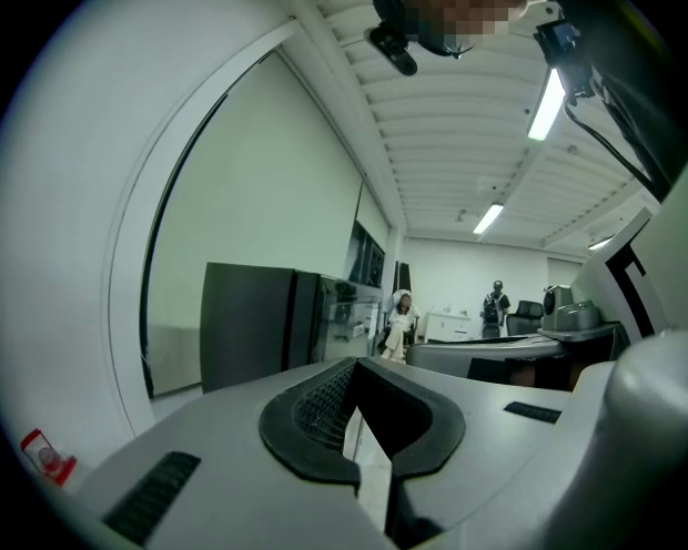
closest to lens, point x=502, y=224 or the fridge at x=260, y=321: fridge at x=260, y=321
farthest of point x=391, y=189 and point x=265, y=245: point x=391, y=189
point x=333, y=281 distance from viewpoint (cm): 26
